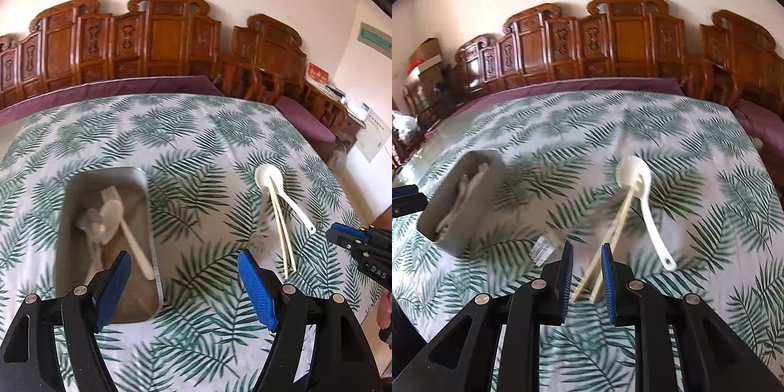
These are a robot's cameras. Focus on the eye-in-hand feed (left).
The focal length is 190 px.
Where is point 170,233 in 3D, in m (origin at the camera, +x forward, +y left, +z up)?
(0.266, 0.037, -0.055)

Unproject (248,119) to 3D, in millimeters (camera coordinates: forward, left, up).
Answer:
(544, -169, 247)

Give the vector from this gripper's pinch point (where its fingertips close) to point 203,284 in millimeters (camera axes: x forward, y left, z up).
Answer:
(101, -19, -76)

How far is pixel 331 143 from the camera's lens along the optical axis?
0.983m

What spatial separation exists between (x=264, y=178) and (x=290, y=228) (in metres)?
0.111

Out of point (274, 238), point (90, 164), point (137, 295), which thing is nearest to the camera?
point (137, 295)

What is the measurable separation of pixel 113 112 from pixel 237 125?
0.353 meters

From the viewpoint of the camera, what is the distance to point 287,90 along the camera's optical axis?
1230mm

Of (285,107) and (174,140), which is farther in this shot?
(285,107)

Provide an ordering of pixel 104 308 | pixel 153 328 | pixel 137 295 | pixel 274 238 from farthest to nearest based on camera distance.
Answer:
pixel 274 238 > pixel 137 295 > pixel 153 328 > pixel 104 308

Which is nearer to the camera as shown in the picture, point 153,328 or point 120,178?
point 153,328

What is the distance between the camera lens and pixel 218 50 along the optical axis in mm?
966

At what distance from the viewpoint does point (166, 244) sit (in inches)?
9.99

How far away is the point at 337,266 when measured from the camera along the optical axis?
27.7cm

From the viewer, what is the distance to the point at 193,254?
0.253 m

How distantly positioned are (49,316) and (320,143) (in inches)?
51.81

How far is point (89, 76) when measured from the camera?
0.862 m

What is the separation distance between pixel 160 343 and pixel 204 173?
0.289 meters

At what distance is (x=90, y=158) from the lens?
12.92 inches

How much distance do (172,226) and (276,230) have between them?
0.182 m

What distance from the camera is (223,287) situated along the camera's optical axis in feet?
0.756

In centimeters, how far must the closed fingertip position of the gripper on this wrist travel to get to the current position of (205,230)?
15.3

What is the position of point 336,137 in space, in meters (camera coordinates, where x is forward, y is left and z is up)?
(1.213, -1.228, 0.518)

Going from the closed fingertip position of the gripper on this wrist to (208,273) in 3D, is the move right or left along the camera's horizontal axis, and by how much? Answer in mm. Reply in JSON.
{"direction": "right", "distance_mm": 27}

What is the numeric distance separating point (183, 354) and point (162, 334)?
3.7 centimetres

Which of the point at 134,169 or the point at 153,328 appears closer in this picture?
the point at 153,328

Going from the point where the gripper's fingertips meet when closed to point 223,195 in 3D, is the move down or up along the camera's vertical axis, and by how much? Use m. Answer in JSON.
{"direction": "up", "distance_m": 0.043}
